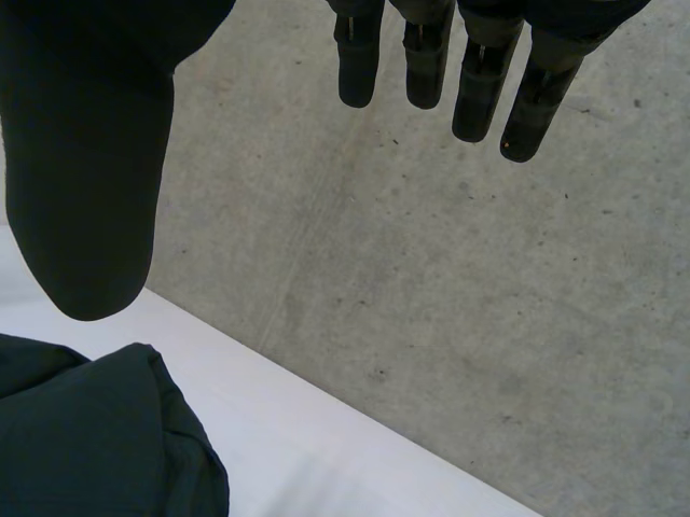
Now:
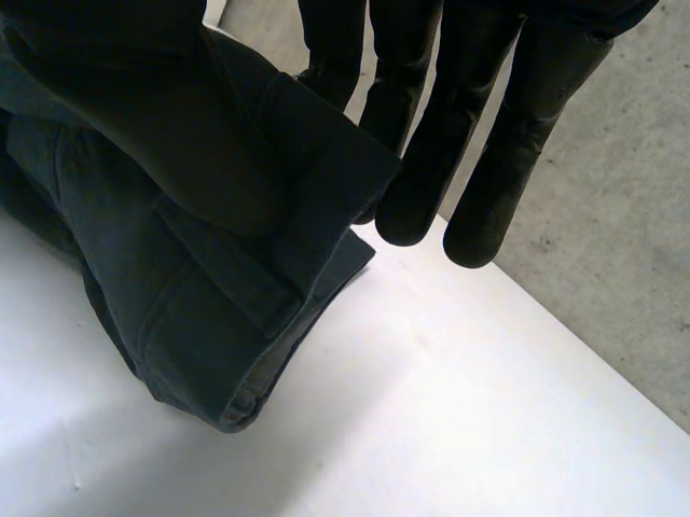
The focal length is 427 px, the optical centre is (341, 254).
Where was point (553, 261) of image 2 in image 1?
[391, 388]
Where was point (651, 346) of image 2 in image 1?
[488, 443]
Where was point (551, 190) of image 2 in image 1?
[370, 326]
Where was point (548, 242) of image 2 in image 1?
[381, 372]
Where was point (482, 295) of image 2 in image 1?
[330, 450]
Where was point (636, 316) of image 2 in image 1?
[469, 420]
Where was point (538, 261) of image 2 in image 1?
[379, 391]
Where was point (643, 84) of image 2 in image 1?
[410, 232]
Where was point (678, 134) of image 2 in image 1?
[446, 265]
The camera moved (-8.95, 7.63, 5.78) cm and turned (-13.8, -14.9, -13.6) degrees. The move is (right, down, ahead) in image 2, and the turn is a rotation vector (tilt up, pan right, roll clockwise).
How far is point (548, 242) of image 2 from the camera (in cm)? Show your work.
Match in image 1: (381, 372)
Lens distortion: small
With the camera's turn undone = (381, 372) rotated by (13.8, 14.9, 13.6) degrees = (476, 289)
Shift in x = 476 - 548 = -72 px
Pixels from centre = 476 - 341 = 135 px
Depth = (focal length · move right - pixels from centre · move ahead) / shift = (427 · (-8.95) - 135 · 5.78) / (-72) = (-3821.65 - 780.3) / (-72) = -4601.95 / (-72) = 63.9 cm
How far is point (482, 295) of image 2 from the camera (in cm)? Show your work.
Match in image 1: (330, 450)
Lens distortion: small
With the camera's turn undone = (330, 450) rotated by (13.8, 14.9, 13.6) degrees = (407, 343)
Shift in x = 407 - 482 = -75 px
Pixels from centre = 407 - 341 = 66 px
Depth = (focal length · move right - pixels from centre · move ahead) / shift = (427 · (-8.95) - 66 · 5.78) / (-75) = (-3821.65 - 381.48) / (-75) = -4203.13 / (-75) = 56.0 cm
